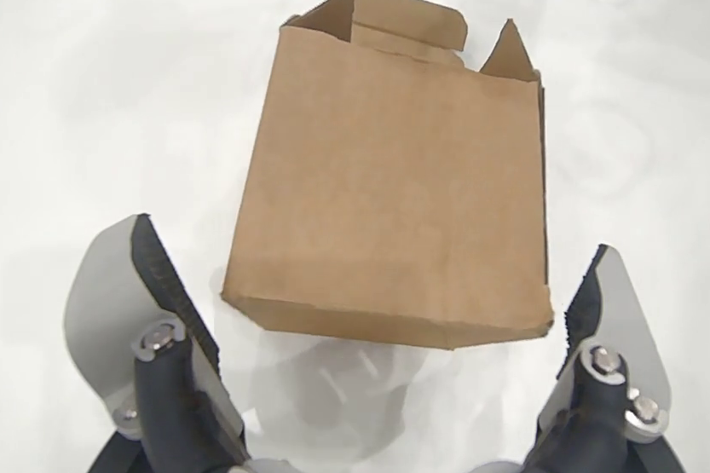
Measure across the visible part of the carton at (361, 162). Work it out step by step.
True size ≈ 8.1 cm
Endpoints: (253, 150), (545, 183)
Size in pixels = √((545 - 253)² + (183 - 150)²) = 294 px
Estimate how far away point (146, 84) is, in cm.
18.9
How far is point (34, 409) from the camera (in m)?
0.140
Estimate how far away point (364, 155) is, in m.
0.106
